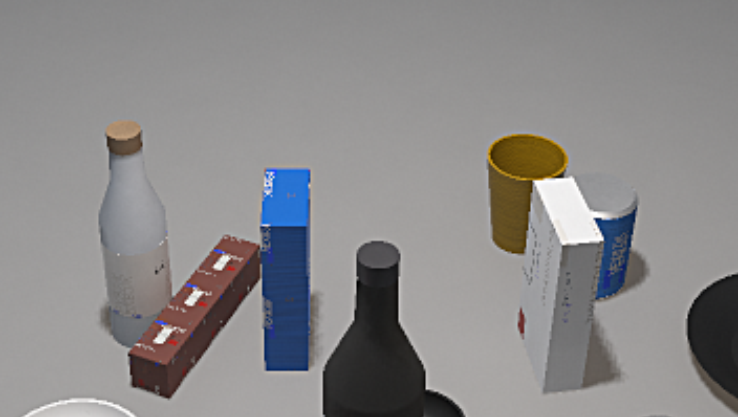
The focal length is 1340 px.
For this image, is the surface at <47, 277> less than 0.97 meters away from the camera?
no
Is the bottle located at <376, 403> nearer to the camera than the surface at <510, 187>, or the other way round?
the bottle located at <376, 403>
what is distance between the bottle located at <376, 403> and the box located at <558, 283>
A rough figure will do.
0.3 meters
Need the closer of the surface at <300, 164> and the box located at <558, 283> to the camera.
the box located at <558, 283>
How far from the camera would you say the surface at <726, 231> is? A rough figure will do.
1.4 meters
